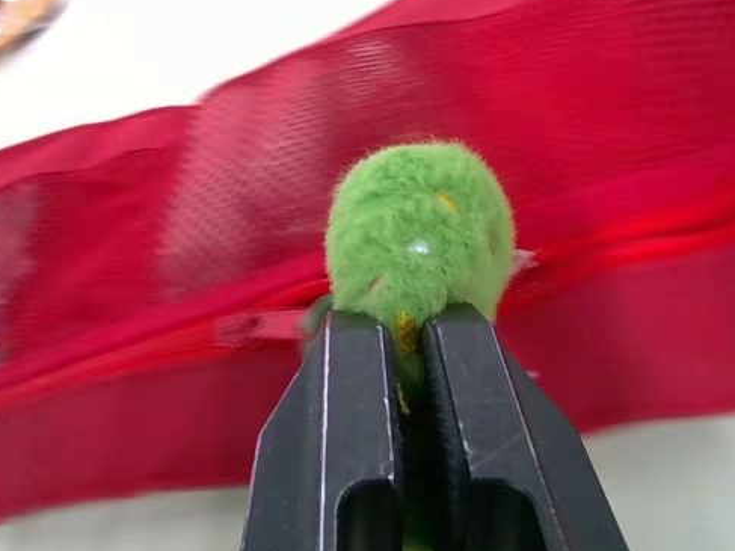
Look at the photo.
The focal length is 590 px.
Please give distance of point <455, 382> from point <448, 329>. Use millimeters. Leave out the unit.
11

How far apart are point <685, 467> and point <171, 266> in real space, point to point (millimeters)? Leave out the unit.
131

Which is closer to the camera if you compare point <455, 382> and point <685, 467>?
point <455, 382>

